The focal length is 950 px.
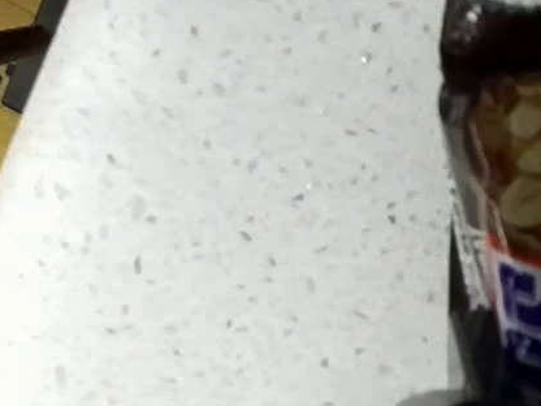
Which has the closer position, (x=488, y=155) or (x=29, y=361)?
(x=488, y=155)

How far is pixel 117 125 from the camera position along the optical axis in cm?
23.6

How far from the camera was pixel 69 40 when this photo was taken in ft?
0.763

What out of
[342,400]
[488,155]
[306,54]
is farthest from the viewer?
[342,400]

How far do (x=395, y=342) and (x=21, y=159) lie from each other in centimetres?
10.4

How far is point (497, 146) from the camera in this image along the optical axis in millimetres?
138

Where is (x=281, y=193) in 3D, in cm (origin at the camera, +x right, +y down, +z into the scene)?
(0.3, -0.2, 23.5)

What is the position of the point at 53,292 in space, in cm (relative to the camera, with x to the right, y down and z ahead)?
(-5.5, 2.3, 25.0)

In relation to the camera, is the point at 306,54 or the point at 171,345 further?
the point at 171,345

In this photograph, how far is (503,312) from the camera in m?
0.143

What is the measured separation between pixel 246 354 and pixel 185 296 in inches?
0.87

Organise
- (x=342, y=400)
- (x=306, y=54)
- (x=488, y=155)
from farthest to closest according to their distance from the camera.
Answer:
1. (x=342, y=400)
2. (x=306, y=54)
3. (x=488, y=155)

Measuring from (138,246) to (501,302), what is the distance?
12.2cm

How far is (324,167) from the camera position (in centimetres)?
23.2

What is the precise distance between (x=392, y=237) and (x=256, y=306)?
0.129 ft

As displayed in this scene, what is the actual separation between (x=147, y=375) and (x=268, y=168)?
0.215 feet

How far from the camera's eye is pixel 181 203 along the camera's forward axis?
23.9 cm

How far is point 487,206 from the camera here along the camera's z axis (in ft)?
0.460

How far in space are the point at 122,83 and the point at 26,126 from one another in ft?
0.087

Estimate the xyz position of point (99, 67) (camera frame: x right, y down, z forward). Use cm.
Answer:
(-4.0, -3.2, 23.3)

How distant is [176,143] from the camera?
23.5cm

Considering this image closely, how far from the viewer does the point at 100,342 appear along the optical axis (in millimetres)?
252
